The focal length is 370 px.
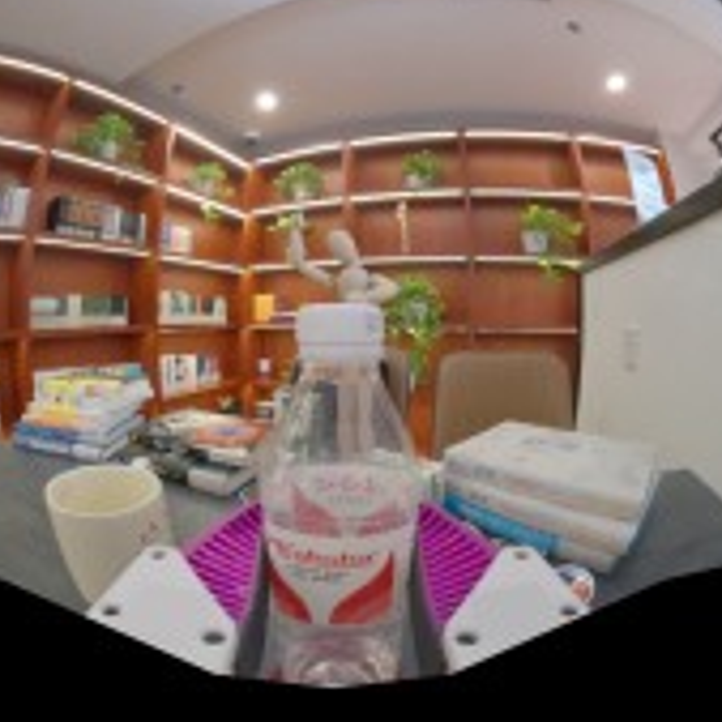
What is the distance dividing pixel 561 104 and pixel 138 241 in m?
2.646

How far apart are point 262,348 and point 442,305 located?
138.6cm

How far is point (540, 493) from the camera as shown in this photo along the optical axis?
314 mm

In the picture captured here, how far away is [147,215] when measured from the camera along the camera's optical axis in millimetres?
1720

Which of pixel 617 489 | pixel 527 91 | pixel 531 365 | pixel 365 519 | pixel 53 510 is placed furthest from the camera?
pixel 527 91

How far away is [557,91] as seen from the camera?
59.46 inches

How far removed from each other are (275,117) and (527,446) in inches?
99.01

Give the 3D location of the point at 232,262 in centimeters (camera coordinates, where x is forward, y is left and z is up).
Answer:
(239.8, 87.3, 67.4)

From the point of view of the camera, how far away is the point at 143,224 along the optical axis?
1.705 meters

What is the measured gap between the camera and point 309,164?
2.239 meters

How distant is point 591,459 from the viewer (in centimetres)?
33.3

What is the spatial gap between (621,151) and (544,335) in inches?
57.38

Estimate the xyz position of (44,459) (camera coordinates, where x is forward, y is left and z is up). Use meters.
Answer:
(0.428, 0.514, -0.170)

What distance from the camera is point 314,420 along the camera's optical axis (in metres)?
0.117

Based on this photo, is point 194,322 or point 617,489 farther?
point 194,322

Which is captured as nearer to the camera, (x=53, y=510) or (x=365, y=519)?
(x=365, y=519)

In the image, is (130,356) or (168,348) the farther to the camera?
(168,348)

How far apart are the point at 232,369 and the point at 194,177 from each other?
4.729 feet

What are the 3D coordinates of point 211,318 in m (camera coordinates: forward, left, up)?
(2.355, 0.998, 0.284)

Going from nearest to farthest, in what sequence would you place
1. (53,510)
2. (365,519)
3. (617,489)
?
(365,519) → (53,510) → (617,489)

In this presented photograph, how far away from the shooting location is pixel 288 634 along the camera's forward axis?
119mm

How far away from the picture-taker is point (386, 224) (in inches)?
91.64

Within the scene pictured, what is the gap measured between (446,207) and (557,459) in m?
2.168
